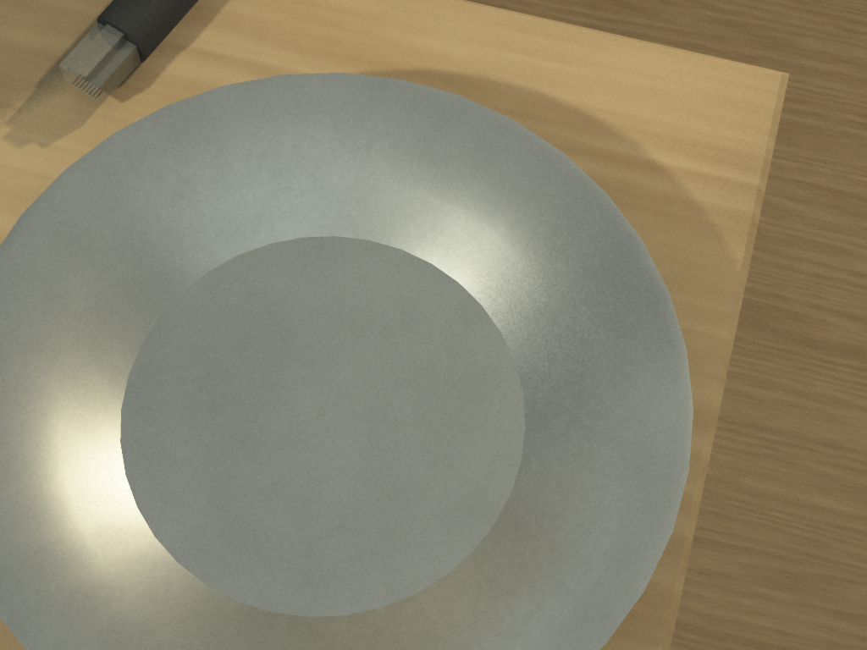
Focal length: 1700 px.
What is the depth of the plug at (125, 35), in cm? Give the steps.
True size ≈ 1.5 cm
Edge pixels: (100, 13), (148, 55)
Apparent size = √((148 − 100)² + (55 − 13)²) = 64 px
Distance from the camera = focal length × true size / apparent size = 1700 × 1.5 / 64 = 39.8 cm
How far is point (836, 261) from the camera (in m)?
1.250
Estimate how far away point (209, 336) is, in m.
0.378
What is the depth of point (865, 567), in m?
1.159
